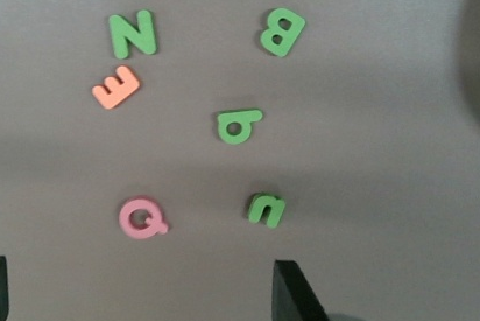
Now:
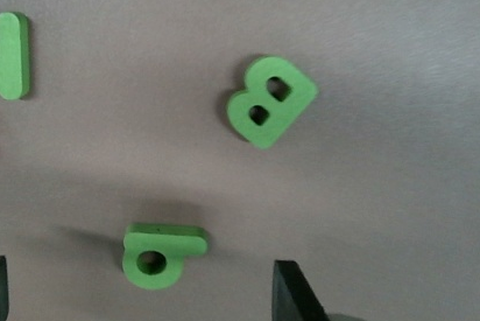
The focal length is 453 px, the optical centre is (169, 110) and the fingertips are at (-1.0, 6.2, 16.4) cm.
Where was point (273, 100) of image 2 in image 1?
[283, 30]
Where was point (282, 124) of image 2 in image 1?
[290, 42]
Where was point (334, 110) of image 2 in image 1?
[317, 30]
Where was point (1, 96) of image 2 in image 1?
[145, 53]
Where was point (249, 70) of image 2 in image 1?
[268, 17]
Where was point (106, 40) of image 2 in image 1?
[192, 15]
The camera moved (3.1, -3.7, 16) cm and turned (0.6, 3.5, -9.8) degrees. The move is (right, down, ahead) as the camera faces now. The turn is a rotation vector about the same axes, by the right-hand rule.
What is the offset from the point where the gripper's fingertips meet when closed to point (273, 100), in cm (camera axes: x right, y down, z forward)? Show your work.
Same point in image 1: (283, 30)
Lens distortion: small
Without the rotation = (283, 30) rotated by (-0.6, -3.5, 9.8) degrees = (265, 54)
Disparity in y = 54 - 100 = -46 px
Pixels from centre = 54 - 110 = -56 px
Depth = (focal length · move down - pixels from centre · move ahead) / disparity = (453 · (-3.7) - (-56) · 16) / (-46) = (-1676.1 - (-896)) / (-46) = -780.1 / (-46) = 17.0 cm
Right of the camera = (x - centre x) · depth / focal length = (273 - 169) · 17.0 / 453 = 3.9 cm
Down from the camera = (y - centre y) · depth / focal length = (100 - 110) · 17.0 / 453 = -0.4 cm
From the fingertips = (right, down, depth) - fingertips = (3.9, -0.4, 17.0) - (-1.0, 6.2, 16.4) = (4.9, -6.6, 0.6) cm
Is that point where the fingertips would close? no
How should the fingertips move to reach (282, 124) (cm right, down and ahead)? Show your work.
Same point in image 1: (290, 42)
Lens distortion: small
Without the rotation = (290, 42) rotated by (-0.6, -3.5, 9.8) degrees = (270, 67)
Disparity in y = 67 - 124 = -57 px
Pixels from centre = 67 - 110 = -43 px
Depth = (focal length · move down - pixels from centre · move ahead) / disparity = (453 · (-3.7) - (-43) · 16) / (-57) = (-1676.1 - (-688)) / (-57) = -988.1 / (-57) = 17.3 cm
Right of the camera = (x - centre x) · depth / focal length = (282 - 169) · 17.3 / 453 = 4.3 cm
Down from the camera = (y - centre y) · depth / focal length = (124 - 110) · 17.3 / 453 = 0.5 cm
From the fingertips = (right, down, depth) - fingertips = (4.3, 0.5, 17.3) - (-1.0, 6.2, 16.4) = (5.3, -5.7, 0.9) cm
Is that point where the fingertips would close? no
